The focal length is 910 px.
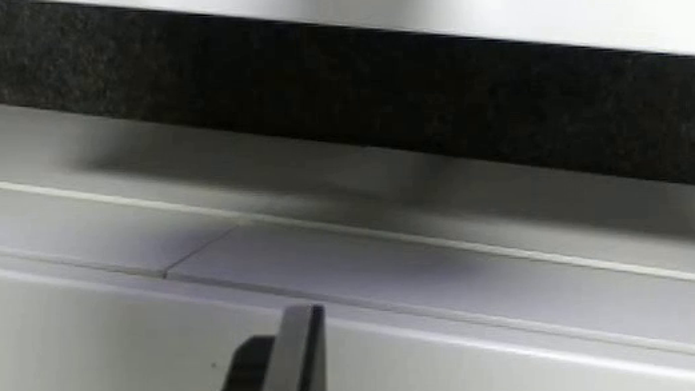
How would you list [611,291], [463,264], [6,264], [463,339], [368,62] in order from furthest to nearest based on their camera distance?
[368,62] > [463,264] > [611,291] > [6,264] > [463,339]

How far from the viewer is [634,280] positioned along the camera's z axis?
0.689 meters

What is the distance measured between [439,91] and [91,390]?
92.8cm

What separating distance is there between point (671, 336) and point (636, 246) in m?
0.291

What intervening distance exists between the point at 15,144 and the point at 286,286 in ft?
2.073

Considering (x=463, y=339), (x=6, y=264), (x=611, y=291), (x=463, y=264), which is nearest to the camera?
(x=463, y=339)

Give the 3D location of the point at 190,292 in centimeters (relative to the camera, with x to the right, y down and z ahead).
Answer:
(-9.7, 6.1, 57.1)

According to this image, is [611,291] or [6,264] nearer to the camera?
[6,264]

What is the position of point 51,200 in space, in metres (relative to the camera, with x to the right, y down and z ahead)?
(-0.252, 0.005, 0.793)

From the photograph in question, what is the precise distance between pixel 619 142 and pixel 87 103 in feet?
2.832

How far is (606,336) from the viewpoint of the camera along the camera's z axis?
543 millimetres

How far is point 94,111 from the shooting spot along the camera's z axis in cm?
154.3

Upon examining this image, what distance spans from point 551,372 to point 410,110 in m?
0.939

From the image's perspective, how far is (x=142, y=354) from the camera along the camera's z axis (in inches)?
22.41

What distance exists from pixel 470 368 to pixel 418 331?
1.47 inches

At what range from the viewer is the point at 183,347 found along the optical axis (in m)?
0.563

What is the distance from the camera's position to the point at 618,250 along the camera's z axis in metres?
0.799

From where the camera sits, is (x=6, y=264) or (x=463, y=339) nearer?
(x=463, y=339)

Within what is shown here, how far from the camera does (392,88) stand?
1425 mm

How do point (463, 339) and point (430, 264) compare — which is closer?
point (463, 339)

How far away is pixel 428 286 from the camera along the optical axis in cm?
62.9

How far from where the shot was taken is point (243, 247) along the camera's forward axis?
2.262 ft

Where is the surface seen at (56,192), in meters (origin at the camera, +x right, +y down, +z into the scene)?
(-0.260, -0.002, 0.834)
